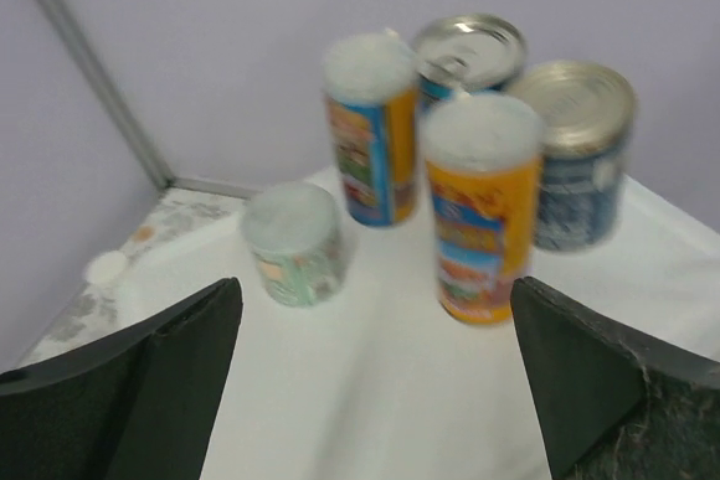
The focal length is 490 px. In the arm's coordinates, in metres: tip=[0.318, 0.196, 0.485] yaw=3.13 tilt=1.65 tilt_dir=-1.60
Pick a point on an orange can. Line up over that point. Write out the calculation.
Orange can: pixel (481, 211)
Spot straight below the gripper: (422, 471)
Gap right in the picture ~ 0.045 m
Gap up in the picture ~ 0.098 m
Picture right, in the arm's axes = (cos(yaw), sin(yaw)) = (cos(3.13), sin(3.13)) = (-1.000, 0.012)
Picture up, in the arm's axes = (-sin(yaw), cos(yaw)) = (-0.012, -1.000)
Move = gap right * picture right + gap up * picture up = 0.045 * (-1.000, 0.012) + 0.098 * (-0.012, -1.000) = (-0.046, -0.097) m
Goal = tip + move = (0.318, 0.196) + (-0.046, -0.097) = (0.272, 0.099) m
Length of the move = sqrt((-0.046)**2 + (-0.097)**2) = 0.107 m
Lined up to begin with (within 0.02 m)? 0.107 >= 0.02, so no
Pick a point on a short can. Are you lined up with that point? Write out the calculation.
Short can: pixel (294, 243)
Spot straight below the gripper: (422, 471)
Gap right in the picture ~ -0.071 m
Gap up in the picture ~ 0.123 m
Picture right, in the arm's axes = (cos(yaw), sin(yaw)) = (cos(3.13), sin(3.13)) = (-1.000, 0.012)
Picture up, in the arm's axes = (-sin(yaw), cos(yaw)) = (-0.012, -1.000)
Move = gap right * picture right + gap up * picture up = -0.071 * (-1.000, 0.012) + 0.123 * (-0.012, -1.000) = (0.070, -0.124) m
Goal = tip + move = (0.318, 0.196) + (0.070, -0.124) = (0.388, 0.072) m
Length of the move = sqrt(0.070**2 + (-0.124)**2) = 0.142 m
Lined up (within 0.02 m)? 0.142 >= 0.02, so no
